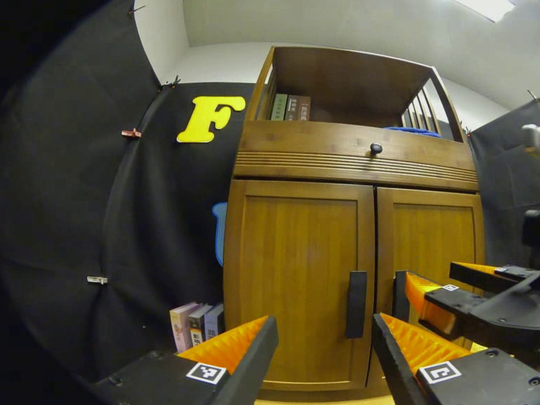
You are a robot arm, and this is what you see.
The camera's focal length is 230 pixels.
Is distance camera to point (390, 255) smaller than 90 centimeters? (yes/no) yes
